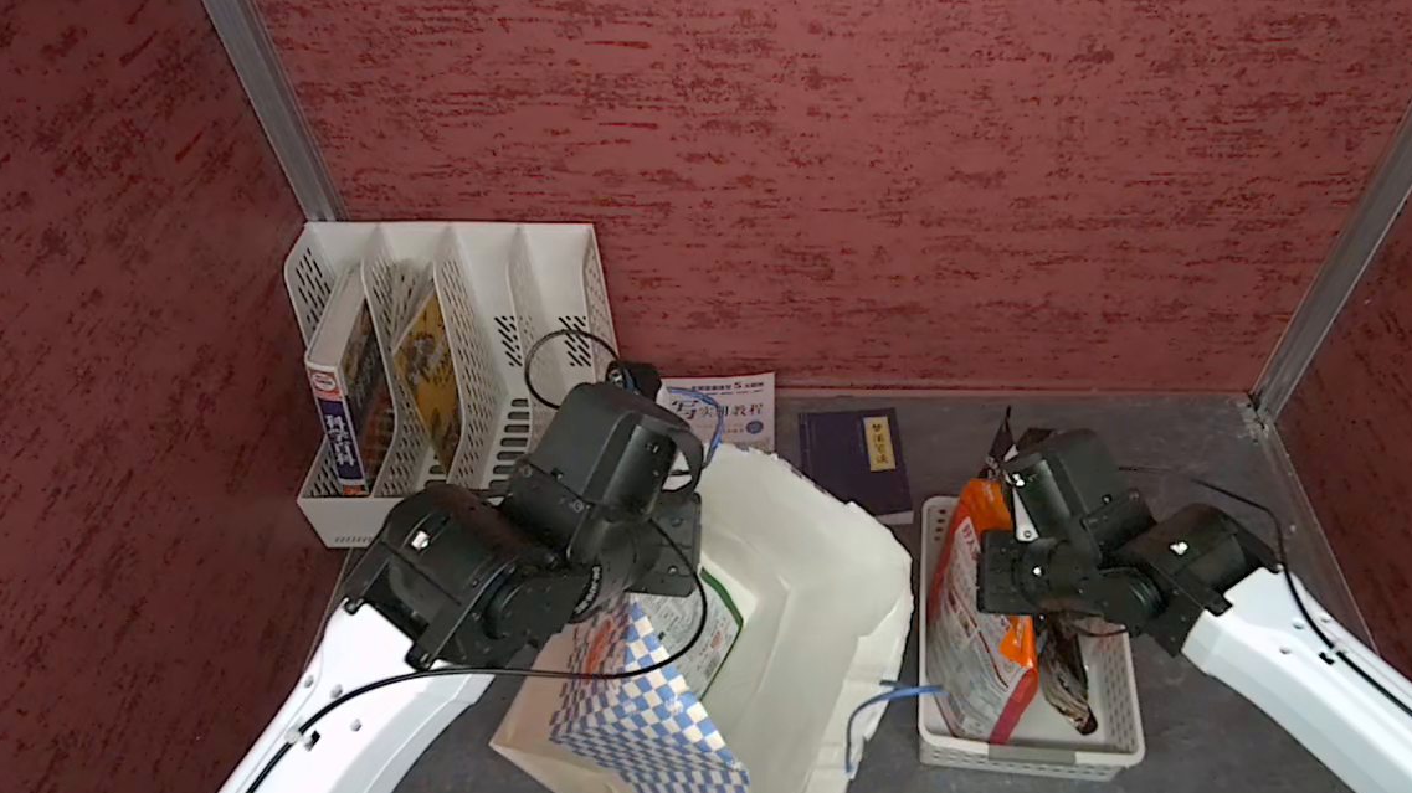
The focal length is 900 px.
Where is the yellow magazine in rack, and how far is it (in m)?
(424, 353), 1.000 m
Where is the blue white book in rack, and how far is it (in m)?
(343, 439), 0.989 m
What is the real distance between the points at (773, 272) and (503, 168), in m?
0.33
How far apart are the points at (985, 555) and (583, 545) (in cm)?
35.0
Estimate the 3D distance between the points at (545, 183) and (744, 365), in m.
0.36
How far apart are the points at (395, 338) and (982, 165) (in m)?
0.67
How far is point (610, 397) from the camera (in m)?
0.46
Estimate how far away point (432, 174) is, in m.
1.01
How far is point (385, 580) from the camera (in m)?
0.41
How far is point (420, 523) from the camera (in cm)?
41.4
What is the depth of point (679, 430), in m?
0.47
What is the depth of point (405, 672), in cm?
38.9
